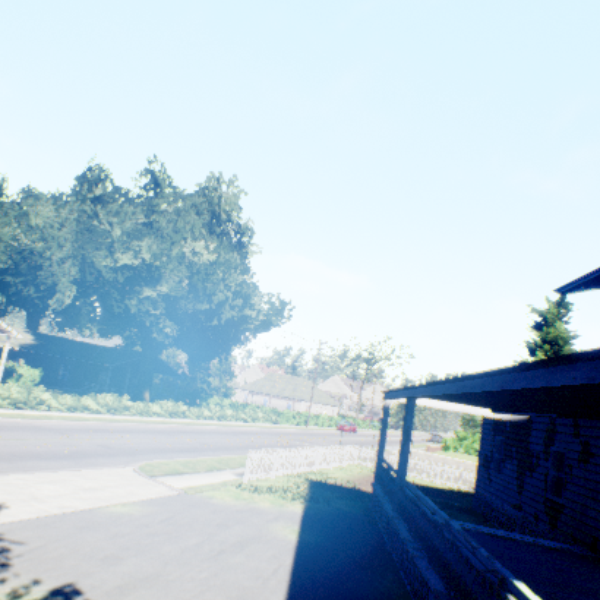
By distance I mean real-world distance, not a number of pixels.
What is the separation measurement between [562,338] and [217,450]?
31.4 m

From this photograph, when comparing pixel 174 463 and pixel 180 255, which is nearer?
pixel 174 463

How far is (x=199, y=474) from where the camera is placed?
55.8ft

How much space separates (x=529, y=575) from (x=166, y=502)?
8.83 meters

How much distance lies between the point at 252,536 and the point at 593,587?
7.11 metres

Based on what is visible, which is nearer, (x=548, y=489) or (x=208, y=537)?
(x=208, y=537)

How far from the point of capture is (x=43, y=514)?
9.59 m

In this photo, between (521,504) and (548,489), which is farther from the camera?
(521,504)

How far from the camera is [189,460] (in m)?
19.7

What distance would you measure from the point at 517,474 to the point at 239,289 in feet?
84.3

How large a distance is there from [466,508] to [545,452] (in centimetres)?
747

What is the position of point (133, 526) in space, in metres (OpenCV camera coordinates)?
(-3.90, 5.28, 10.18)

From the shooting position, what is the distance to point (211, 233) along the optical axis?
157 feet

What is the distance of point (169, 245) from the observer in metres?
38.1

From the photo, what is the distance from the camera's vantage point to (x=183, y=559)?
8.91m

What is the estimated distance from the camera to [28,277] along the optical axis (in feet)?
177

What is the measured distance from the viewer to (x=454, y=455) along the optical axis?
61.1 metres

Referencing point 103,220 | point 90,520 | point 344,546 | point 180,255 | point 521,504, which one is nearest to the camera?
point 90,520

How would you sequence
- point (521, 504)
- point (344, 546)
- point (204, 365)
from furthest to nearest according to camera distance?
point (204, 365), point (521, 504), point (344, 546)

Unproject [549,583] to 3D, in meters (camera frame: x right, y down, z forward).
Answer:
(4.72, 5.52, 9.57)

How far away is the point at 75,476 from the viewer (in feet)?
43.3

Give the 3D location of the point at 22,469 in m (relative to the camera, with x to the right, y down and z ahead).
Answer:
(-8.41, 5.12, 12.82)

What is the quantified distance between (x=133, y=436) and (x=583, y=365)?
23.5 metres
